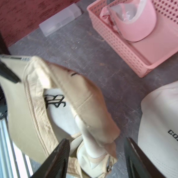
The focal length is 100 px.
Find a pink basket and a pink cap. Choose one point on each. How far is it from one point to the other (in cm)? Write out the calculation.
Pink basket: pixel (124, 46), depth ~ 31.1 cm
Pink cap: pixel (137, 23), depth ~ 39.9 cm
Offset in the image plane ~ 14.1 cm
Depth offset = 39.9 - 31.1 = 8.8 cm
Straight-line distance = sqrt(offset in the image plane**2 + depth offset**2) = sqrt(14.1**2 + 8.8**2) = 16.6 cm
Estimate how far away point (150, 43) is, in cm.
38.0
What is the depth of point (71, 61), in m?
0.421
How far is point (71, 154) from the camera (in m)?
0.194
